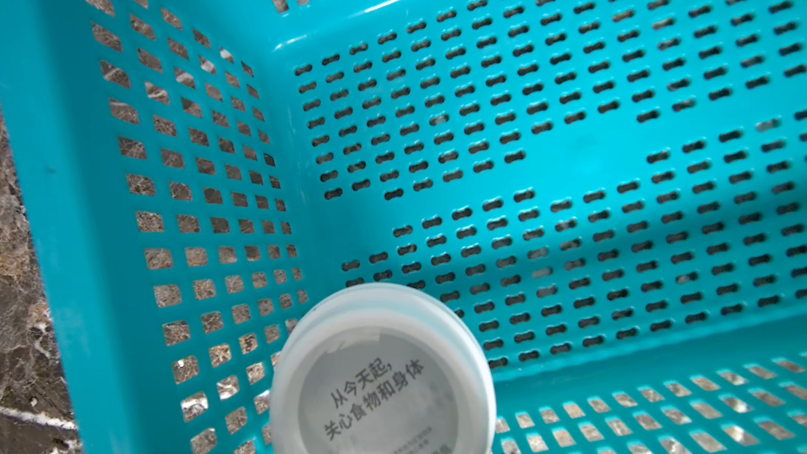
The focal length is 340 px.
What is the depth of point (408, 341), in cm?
10.2
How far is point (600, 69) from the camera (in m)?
0.161
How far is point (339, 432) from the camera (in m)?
0.111
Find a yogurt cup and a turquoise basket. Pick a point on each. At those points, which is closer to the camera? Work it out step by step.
Yogurt cup: at (382, 395), depth ≈ 10.7 cm
Turquoise basket: at (588, 156), depth ≈ 16.1 cm
Compare the depths: 10.7 < 16.1
Answer: yogurt cup
